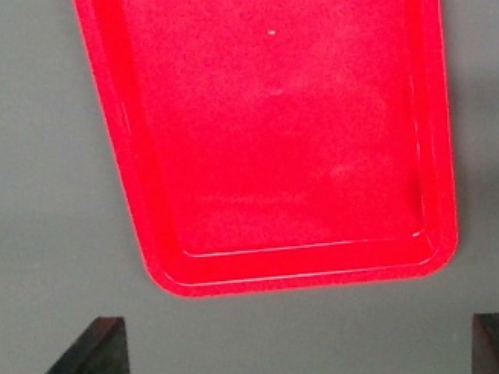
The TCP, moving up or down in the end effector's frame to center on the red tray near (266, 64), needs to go 9 cm up.
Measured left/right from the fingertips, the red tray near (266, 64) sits 5 cm to the left.
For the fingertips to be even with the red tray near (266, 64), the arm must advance 31 cm.
